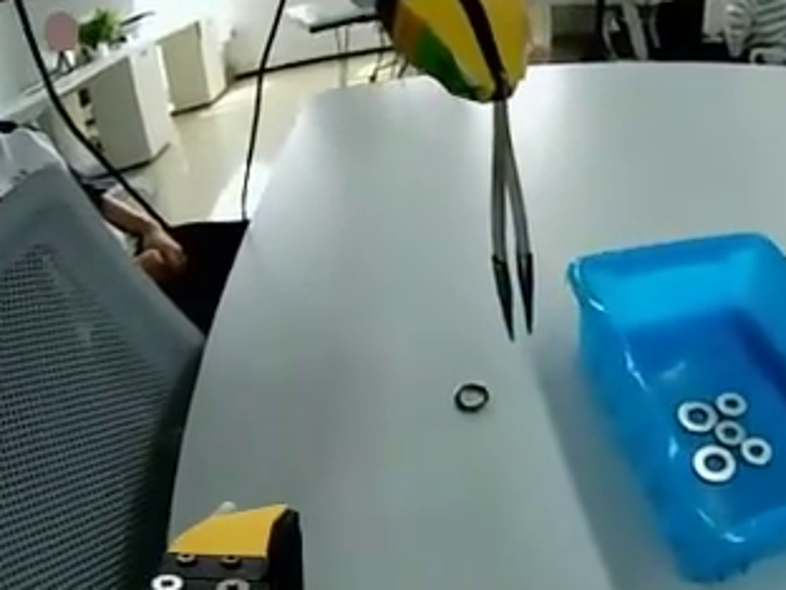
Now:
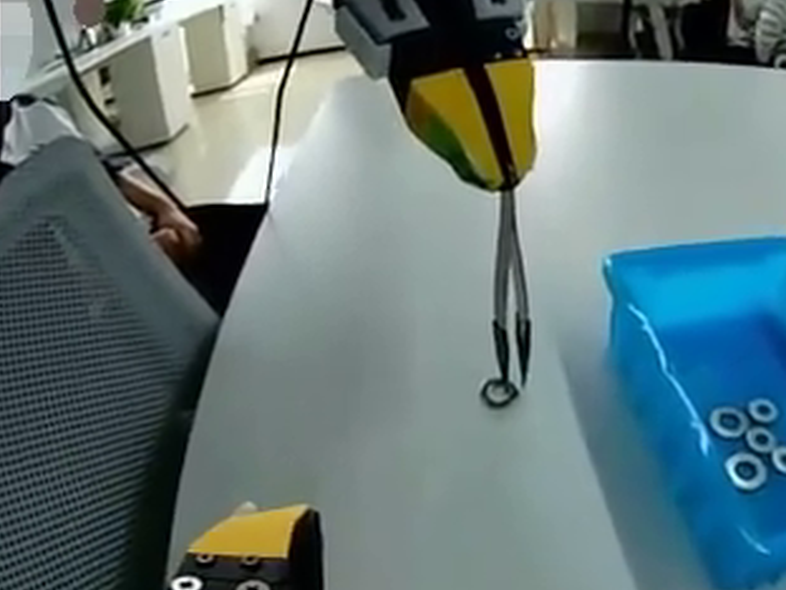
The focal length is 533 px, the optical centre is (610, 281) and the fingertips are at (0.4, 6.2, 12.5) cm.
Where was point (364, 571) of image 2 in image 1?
[348, 579]
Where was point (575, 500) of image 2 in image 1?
[549, 498]
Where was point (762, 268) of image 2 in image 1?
[727, 265]
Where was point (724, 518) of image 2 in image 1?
[693, 510]
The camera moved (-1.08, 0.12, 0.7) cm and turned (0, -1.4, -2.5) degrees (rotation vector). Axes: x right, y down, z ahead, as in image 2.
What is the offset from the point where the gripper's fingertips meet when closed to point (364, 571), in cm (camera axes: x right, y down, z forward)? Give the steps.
Match in image 1: (348, 579)
Lens distortion: too large to triangulate
Estimated depth: about 17.1 cm
Right of the camera: about -9.7 cm
Down from the camera: about 11.4 cm
From the fingertips = (right, down, depth) - fingertips = (-9.7, 11.4, 17.1) - (0.4, 6.2, 12.5) = (-10.1, 5.2, 4.6) cm
Would closing now pinch that exact spot? no
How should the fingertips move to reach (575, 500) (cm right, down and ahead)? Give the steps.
Match in image 1: (549, 498)
Lens distortion: too large to triangulate
Estimated depth: about 21.1 cm
Right of the camera: about -1.5 cm
Down from the camera: about 9.2 cm
From the fingertips = (right, down, depth) - fingertips = (-1.5, 9.2, 21.1) - (0.4, 6.2, 12.5) = (-1.9, 3.0, 8.6) cm
Would closing now pinch that exact spot? no
